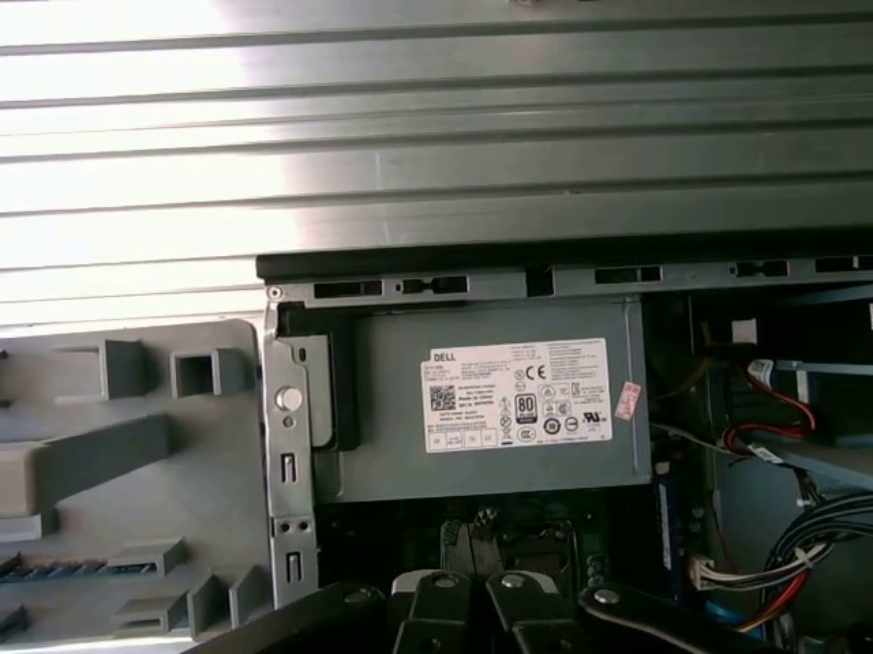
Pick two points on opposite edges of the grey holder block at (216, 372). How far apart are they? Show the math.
Actual span ≈ 5.1 cm
Edges: (170, 375), (248, 370)
Span in the image = √((248 - 170)² + (375 - 370)²) = 78 px
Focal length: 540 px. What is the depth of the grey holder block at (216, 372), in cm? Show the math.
Depth = focal length · actual span / span in the image = 540 · 5.1 / 78 = 35.3 cm
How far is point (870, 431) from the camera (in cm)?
28.5
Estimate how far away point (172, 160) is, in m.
0.382
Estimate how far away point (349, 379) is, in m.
0.216
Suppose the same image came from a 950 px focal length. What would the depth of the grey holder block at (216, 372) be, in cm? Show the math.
Depth = focal length · actual span / span in the image = 950 · 5.1 / 78 = 62.1 cm
